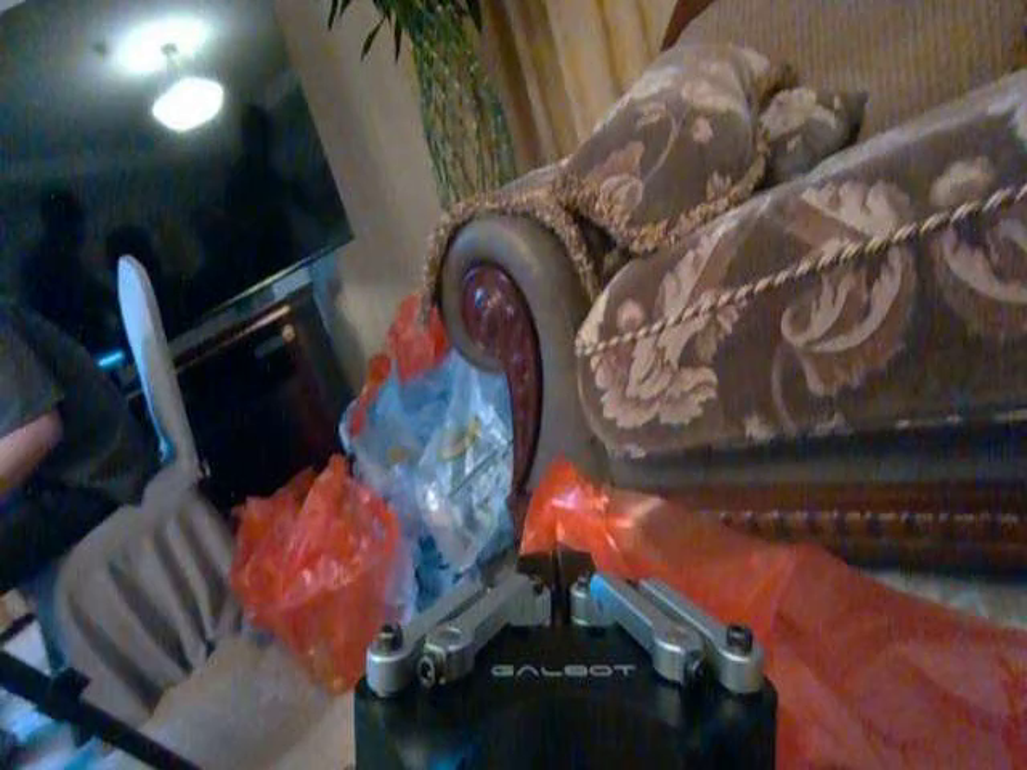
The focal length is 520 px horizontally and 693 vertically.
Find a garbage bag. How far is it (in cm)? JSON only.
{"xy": [318, 565], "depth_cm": 112.6}
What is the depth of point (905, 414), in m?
0.568
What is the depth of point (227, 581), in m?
1.592
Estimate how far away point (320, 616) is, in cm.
113.0
